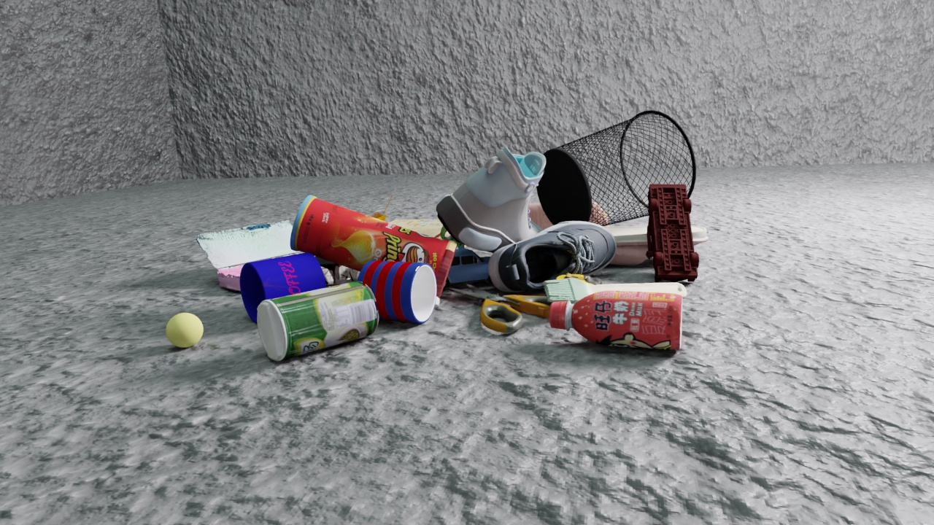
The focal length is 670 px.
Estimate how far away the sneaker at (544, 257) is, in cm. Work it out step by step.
Edge pixels: (489, 277), (612, 235)
True size parallel to the image plane ≈ 18.7 cm
Size in the image = √((612 − 489)² + (277 − 235)²) = 130 px
Depth = focal length × true size ÷ size in the image = 670 × 18.7 ÷ 130 = 96.4 cm
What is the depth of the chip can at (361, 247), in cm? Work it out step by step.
Edge pixels: (294, 218), (450, 269)
True size parallel to the image plane ≈ 22.5 cm
Size in the image = √((450 − 294)² + (269 − 218)²) = 164 px
Depth = focal length × true size ÷ size in the image = 670 × 22.5 ÷ 164 = 91.9 cm
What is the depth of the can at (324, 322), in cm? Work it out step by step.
Edge pixels: (258, 332), (377, 308)
True size parallel to the image plane ≈ 13.6 cm
Size in the image = √((377 − 258)² + (332 − 308)²) = 121 px
Depth = focal length × true size ÷ size in the image = 670 × 13.6 ÷ 121 = 75.3 cm
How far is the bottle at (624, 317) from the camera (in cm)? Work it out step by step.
Edge pixels: (549, 315), (681, 322)
True size parallel to the image plane ≈ 14.2 cm
Size in the image = √((681 − 549)² + (322 − 315)²) = 132 px
Depth = focal length × true size ÷ size in the image = 670 × 14.2 ÷ 132 = 72.1 cm
